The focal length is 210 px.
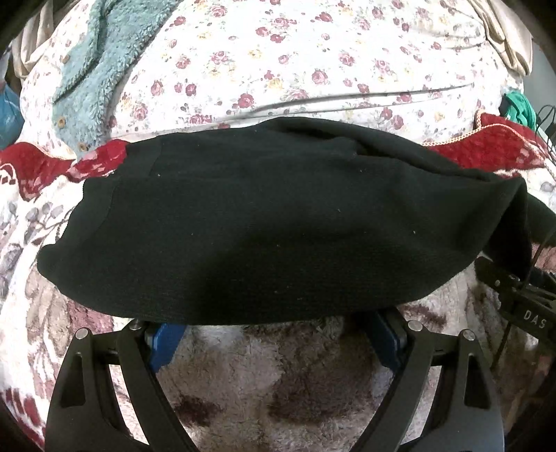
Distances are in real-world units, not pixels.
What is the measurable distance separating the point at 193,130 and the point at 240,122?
77mm

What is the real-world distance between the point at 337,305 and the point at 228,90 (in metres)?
0.322

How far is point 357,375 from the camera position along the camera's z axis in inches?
3.43

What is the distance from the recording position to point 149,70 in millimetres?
254

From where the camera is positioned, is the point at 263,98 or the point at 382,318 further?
the point at 263,98

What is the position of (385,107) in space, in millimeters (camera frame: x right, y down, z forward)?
(177, -194, 273)

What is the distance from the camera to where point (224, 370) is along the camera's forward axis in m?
0.090

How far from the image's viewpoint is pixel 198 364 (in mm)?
91

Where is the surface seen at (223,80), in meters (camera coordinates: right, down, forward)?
(-0.079, -0.228, 0.267)

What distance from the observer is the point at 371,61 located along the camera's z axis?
0.251m

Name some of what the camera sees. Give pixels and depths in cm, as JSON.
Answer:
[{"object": "fuzzy blanket", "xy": [264, 389], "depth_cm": 8.4}]

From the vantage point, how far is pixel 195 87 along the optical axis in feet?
0.885

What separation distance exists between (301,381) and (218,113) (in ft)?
1.109

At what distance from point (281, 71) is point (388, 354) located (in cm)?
35.1

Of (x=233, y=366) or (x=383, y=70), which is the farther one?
(x=383, y=70)

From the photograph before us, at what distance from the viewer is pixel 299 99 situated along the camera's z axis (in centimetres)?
27.6

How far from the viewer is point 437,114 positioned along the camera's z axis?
266mm

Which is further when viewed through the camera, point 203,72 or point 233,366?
point 203,72
